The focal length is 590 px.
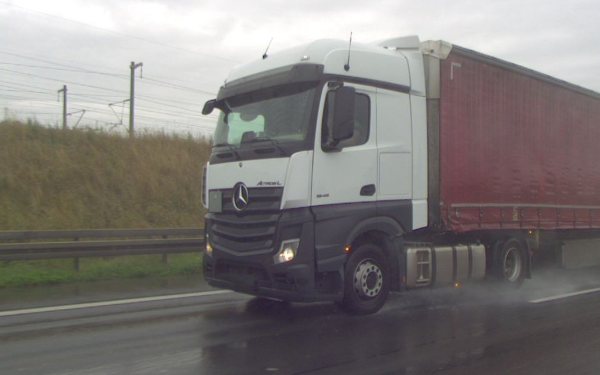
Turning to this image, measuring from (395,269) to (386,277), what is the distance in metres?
0.19

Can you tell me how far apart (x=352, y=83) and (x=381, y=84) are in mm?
672

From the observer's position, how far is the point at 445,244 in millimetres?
9057

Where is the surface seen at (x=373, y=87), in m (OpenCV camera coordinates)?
(1.02, -1.33, 8.17)

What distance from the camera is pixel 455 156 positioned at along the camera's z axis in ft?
30.6

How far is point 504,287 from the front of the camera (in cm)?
942

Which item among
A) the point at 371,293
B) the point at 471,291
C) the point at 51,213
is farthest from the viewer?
the point at 51,213

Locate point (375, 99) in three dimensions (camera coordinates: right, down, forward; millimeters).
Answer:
(1162, -1298, 9045)

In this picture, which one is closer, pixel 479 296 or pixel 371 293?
pixel 371 293

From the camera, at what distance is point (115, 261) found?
44.1ft

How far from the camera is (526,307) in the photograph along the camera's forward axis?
28.6ft

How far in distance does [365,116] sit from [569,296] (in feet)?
15.9

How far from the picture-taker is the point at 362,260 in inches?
307

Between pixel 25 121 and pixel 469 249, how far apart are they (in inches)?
629

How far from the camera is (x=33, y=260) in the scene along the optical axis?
452 inches

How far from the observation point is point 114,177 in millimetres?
18137

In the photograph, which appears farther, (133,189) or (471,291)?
(133,189)

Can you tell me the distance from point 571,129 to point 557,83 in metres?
1.00

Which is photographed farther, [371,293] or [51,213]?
[51,213]

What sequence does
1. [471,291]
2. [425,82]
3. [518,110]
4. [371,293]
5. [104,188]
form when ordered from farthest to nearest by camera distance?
[104,188] → [518,110] → [471,291] → [425,82] → [371,293]

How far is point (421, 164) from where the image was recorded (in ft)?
28.8

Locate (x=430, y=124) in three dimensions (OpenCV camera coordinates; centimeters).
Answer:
(199, -92, 898)

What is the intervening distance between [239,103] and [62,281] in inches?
195
